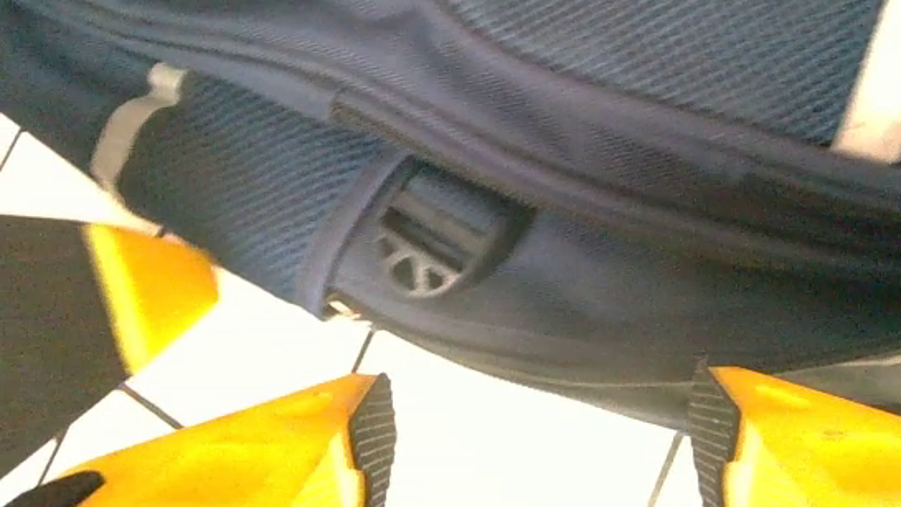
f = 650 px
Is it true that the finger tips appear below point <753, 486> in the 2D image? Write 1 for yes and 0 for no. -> 0
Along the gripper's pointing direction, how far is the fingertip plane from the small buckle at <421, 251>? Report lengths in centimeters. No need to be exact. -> 6
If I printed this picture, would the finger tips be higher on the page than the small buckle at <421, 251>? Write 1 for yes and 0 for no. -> 0
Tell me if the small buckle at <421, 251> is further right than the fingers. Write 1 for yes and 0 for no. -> 0
